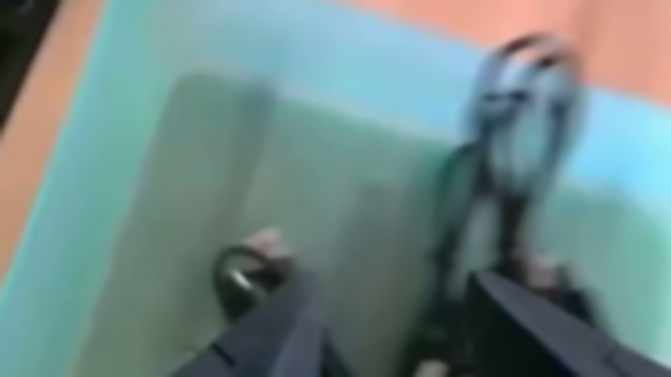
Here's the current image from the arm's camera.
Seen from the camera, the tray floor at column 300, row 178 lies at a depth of 23 cm.
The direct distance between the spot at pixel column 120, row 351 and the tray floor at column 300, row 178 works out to 9 cm.
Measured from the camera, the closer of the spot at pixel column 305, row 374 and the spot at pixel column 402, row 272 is the spot at pixel column 305, row 374.
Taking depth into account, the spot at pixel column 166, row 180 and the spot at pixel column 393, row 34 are 11 cm apart.
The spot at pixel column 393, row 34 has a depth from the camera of 25 cm.
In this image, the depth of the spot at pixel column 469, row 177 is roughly 24 cm.
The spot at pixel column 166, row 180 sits 22 cm from the camera.
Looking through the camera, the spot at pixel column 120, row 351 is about 21 cm away.
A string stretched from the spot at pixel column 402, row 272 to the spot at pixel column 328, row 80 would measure 8 cm.
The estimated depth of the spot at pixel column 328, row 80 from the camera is 24 cm.
